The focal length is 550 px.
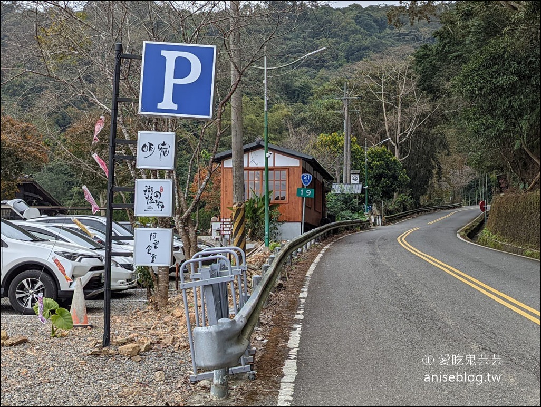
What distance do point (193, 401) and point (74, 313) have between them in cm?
349

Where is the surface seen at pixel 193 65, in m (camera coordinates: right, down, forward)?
(-0.85, -1.53, 6.05)

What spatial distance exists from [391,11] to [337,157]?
80.9ft

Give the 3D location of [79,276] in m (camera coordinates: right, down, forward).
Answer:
(-3.14, 1.20, 9.01)

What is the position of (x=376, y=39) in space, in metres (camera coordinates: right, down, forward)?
(13.25, -20.59, 68.75)

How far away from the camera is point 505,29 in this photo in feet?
48.6

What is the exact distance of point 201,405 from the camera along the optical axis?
178 inches

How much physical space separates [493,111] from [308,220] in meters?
11.6

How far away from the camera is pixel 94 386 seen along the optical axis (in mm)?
5180

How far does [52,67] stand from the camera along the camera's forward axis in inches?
376

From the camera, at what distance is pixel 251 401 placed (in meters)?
4.51

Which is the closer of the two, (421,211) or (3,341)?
(3,341)

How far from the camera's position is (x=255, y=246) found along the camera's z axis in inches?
817

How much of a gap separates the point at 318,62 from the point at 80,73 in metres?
5.63

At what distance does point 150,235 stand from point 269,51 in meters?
5.62

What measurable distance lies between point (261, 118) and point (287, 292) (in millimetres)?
32038

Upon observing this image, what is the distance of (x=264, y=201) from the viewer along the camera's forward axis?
910 inches

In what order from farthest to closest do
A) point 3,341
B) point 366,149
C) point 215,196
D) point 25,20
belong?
point 366,149 → point 215,196 → point 25,20 → point 3,341

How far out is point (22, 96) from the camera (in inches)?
381

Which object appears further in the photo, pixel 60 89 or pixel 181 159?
pixel 181 159

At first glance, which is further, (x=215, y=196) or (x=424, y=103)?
(x=424, y=103)

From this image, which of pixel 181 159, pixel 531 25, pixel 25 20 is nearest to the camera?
pixel 25 20

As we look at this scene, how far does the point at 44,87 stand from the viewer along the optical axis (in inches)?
399
